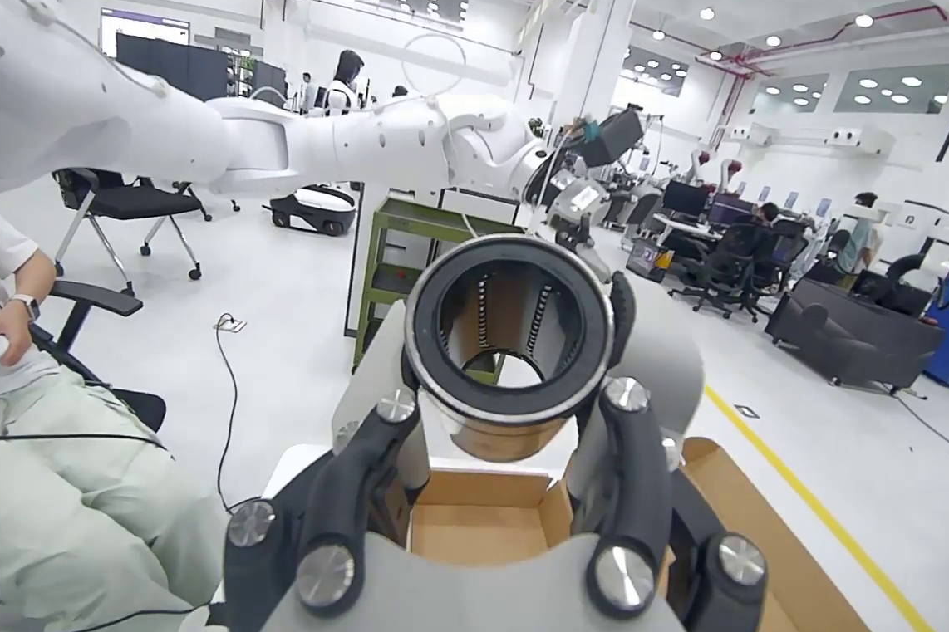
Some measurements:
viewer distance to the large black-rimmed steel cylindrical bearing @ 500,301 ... 11.7 centimetres
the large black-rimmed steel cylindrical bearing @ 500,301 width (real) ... 4.9 centimetres
